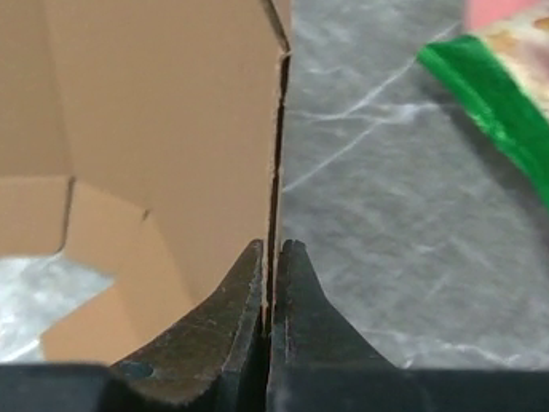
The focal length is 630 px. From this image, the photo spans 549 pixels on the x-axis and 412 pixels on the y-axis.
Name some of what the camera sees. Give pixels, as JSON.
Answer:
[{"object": "sheet", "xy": [15, 8]}]

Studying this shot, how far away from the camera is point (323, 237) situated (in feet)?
1.494

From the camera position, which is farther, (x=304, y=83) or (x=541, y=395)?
(x=304, y=83)

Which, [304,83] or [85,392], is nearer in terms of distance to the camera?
[85,392]

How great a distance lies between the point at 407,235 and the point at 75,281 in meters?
0.237

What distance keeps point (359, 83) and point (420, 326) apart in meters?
0.185

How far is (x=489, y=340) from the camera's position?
466 millimetres

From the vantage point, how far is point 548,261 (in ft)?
1.559

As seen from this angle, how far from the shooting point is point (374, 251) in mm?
459

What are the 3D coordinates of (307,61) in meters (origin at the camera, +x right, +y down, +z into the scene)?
(0.024, -0.107, 0.462)

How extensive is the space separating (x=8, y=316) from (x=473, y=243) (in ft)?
1.089

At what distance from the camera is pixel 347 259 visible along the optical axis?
457 millimetres

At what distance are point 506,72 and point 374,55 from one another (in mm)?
107

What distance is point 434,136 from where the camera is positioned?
18.52 inches

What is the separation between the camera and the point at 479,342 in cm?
46.5

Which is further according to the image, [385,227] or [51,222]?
[385,227]

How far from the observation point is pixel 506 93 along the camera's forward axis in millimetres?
402

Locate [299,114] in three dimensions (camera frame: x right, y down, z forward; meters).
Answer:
(0.018, -0.068, 0.459)
